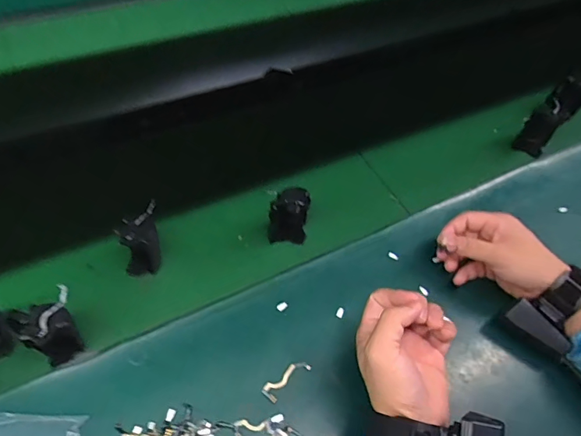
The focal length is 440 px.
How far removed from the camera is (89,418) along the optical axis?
0.404m

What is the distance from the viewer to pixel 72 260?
508 millimetres

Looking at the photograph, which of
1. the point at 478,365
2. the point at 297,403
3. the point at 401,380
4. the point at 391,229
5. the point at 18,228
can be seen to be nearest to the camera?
the point at 401,380

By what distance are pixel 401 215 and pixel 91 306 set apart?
39.2 cm

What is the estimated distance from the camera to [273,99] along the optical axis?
73.5cm

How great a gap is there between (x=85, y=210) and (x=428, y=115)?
0.746m

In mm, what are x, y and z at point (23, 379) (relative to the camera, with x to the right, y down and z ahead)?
(-256, 155, 421)

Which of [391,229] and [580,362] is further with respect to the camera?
[391,229]

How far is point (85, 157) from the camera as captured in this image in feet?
2.162

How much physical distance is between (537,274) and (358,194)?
23.0 centimetres

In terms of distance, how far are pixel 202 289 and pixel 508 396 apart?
1.143 ft

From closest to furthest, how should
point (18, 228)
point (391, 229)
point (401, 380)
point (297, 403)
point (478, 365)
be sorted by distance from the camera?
1. point (401, 380)
2. point (297, 403)
3. point (478, 365)
4. point (391, 229)
5. point (18, 228)

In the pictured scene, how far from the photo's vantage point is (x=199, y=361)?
44.6 centimetres

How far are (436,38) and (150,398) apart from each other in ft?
2.594

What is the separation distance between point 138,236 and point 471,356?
15.27 inches

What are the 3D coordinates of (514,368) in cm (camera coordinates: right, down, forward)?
(24.3, 16.3, 47.7)

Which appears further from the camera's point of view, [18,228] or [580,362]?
[18,228]

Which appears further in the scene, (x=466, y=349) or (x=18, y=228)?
(x=18, y=228)

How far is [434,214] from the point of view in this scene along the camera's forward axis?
0.564 metres

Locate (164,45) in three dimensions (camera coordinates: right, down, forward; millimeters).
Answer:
(-212, -290, 741)

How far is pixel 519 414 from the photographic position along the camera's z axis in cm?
45.9

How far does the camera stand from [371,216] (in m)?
0.570

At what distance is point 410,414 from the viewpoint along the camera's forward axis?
0.345m
